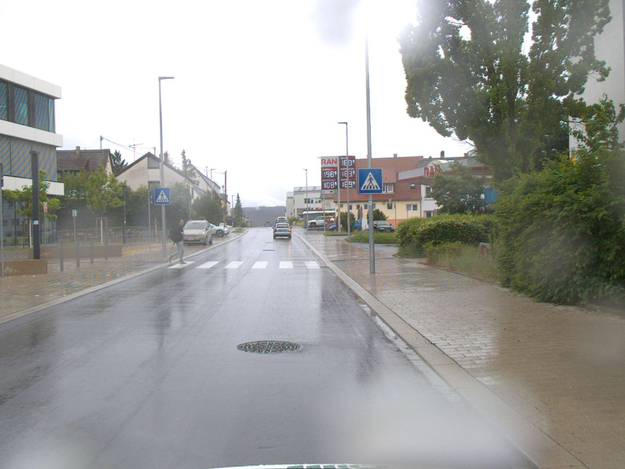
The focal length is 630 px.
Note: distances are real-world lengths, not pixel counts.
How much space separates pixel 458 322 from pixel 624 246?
2.87 meters

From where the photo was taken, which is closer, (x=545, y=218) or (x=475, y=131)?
(x=545, y=218)

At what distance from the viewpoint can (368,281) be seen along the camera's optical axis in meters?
16.7

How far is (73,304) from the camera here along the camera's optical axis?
12.3 m

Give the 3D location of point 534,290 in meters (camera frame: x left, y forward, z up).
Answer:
(-4.24, 12.12, -1.03)

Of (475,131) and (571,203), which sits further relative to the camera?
(475,131)

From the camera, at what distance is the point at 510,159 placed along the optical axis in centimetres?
2098

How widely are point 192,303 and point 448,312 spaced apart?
66.2 ft

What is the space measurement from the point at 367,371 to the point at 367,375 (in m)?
0.13

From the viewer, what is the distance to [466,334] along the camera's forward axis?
28.4 feet

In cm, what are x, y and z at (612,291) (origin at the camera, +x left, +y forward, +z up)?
(-450, 951, -82)

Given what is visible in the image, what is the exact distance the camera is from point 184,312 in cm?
2916

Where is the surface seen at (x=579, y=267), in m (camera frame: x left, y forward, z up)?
(-4.50, 10.71, -0.53)

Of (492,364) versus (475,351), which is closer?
(492,364)

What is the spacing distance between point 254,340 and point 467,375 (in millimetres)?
3014

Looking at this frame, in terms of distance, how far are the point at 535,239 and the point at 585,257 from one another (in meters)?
1.50

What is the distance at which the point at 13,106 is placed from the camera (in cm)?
5134

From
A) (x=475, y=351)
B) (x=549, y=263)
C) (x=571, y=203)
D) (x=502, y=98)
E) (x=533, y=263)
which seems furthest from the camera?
(x=502, y=98)

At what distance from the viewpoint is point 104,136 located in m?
28.3

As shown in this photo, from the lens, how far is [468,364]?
22.7 feet

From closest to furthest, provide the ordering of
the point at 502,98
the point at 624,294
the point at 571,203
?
the point at 624,294 < the point at 571,203 < the point at 502,98

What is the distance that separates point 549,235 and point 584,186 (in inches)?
52.3

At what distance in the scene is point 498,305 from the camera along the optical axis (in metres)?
11.0
